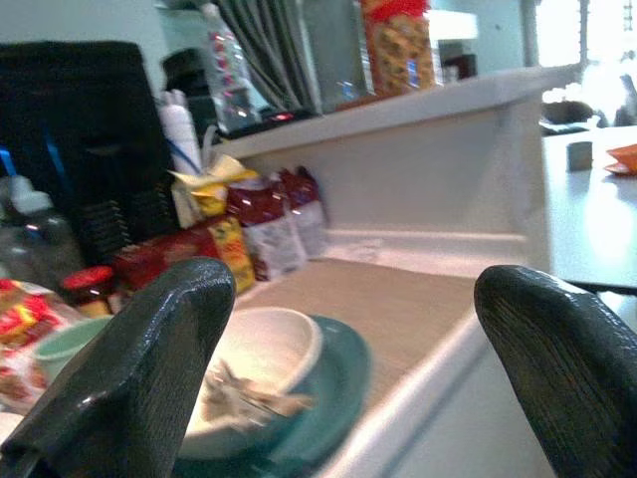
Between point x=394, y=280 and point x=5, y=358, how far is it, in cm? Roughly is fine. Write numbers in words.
Forty-five centimetres.

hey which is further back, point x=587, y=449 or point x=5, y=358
Point x=5, y=358.

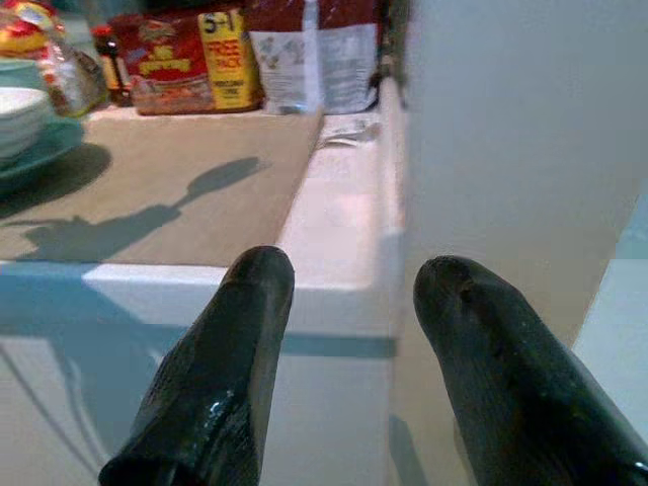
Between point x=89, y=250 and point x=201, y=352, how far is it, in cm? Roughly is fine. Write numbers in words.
Twenty-four centimetres.

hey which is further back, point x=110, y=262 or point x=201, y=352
Point x=110, y=262.

